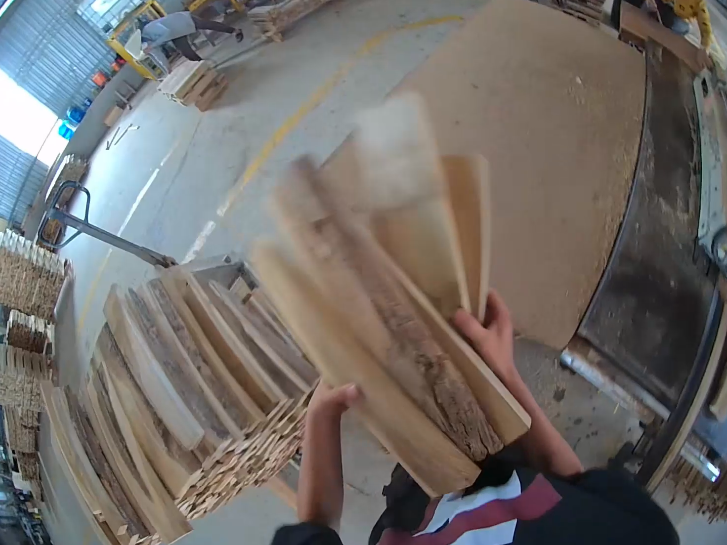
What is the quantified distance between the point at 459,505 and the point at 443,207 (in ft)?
1.323

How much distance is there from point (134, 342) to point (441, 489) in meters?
0.658

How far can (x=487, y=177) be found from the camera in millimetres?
388

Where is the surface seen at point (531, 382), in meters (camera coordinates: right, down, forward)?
(0.789, 0.520, 1.209)

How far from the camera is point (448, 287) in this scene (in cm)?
38.8

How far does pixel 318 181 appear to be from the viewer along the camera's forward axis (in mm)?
395

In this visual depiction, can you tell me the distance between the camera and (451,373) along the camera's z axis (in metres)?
0.324

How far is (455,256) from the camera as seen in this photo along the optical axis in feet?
1.273

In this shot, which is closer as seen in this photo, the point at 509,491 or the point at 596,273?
the point at 509,491

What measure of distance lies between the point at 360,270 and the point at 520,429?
28.4 centimetres

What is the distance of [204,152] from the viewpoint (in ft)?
7.550

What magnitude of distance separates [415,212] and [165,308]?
24.29 inches

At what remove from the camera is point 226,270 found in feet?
5.110

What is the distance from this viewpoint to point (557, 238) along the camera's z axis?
1.982 ft

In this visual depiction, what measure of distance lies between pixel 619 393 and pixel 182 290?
1135mm

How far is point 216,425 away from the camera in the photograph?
46.5 cm

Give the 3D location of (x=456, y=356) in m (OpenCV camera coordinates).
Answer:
(0.109, 0.098, 0.335)

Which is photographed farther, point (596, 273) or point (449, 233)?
point (596, 273)

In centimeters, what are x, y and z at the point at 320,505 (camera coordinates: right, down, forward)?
(-6.8, 37.5, 38.1)

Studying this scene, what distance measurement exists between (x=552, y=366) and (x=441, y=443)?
1263 millimetres

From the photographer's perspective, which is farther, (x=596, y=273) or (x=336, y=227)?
(x=596, y=273)
